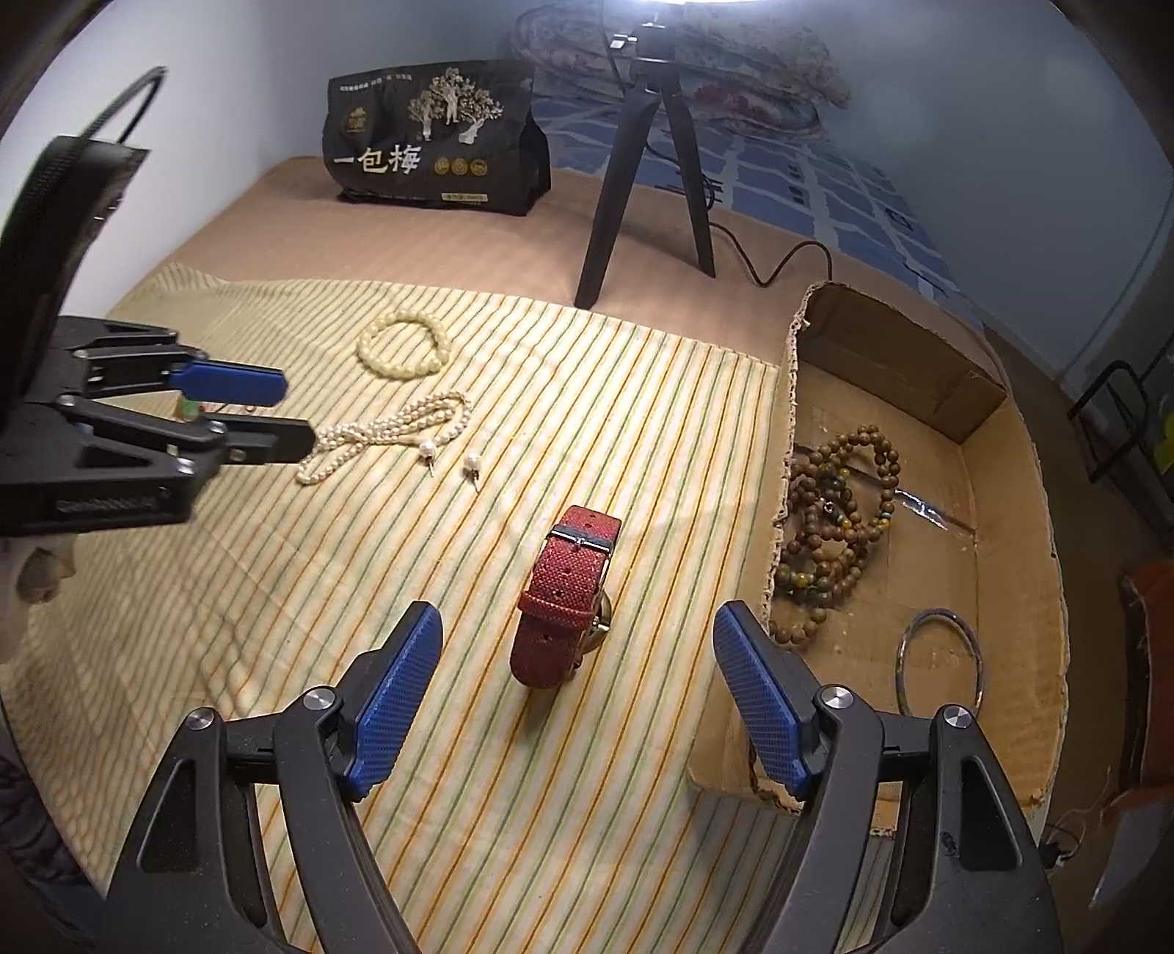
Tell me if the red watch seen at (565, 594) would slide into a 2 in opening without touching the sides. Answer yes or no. yes
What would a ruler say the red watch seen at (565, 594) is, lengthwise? Maybe 5.8 cm.
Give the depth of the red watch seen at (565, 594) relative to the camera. About 12.2 cm from the camera.
